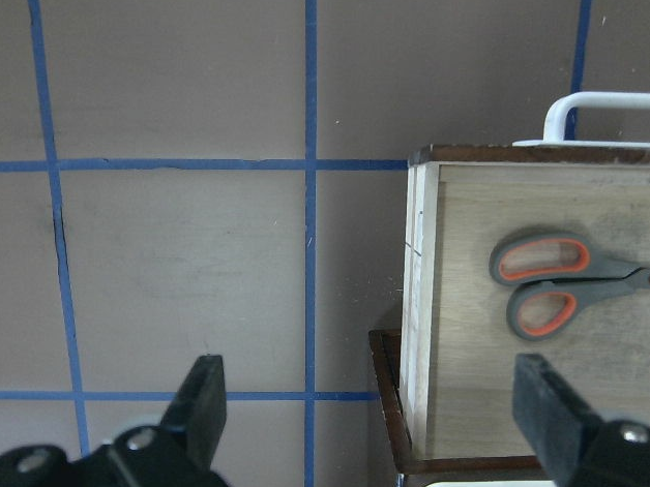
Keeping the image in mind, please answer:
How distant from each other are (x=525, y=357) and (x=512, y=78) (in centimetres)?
36.7

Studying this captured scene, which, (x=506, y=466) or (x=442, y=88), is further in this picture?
(x=442, y=88)

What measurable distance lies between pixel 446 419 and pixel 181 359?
27.2cm

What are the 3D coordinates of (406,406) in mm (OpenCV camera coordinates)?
(57, 114, 337)

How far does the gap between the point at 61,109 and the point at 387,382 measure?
375 mm

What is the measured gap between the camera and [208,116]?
1.453 feet

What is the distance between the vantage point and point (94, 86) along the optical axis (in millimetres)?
438

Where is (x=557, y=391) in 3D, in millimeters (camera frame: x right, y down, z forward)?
(56, 36, 116)

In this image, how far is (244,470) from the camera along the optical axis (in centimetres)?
52.4

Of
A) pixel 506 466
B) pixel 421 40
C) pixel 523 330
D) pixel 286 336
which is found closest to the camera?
pixel 506 466

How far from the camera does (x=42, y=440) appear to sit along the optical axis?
0.52 metres

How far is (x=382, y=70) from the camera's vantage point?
43.3cm

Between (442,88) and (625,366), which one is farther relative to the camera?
(442,88)

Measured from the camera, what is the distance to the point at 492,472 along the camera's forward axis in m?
0.28

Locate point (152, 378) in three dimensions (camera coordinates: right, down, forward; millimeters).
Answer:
(-177, 139, 501)

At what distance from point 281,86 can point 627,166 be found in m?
0.28

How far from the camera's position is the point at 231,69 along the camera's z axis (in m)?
0.43

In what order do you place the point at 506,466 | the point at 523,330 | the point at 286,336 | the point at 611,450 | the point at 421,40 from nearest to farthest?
the point at 611,450, the point at 506,466, the point at 523,330, the point at 421,40, the point at 286,336

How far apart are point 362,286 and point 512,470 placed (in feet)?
0.75

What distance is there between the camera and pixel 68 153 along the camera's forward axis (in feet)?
1.48

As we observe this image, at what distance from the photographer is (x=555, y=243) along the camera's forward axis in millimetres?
347

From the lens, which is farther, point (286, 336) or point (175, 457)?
point (286, 336)

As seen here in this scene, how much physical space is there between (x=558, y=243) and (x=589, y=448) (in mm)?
278
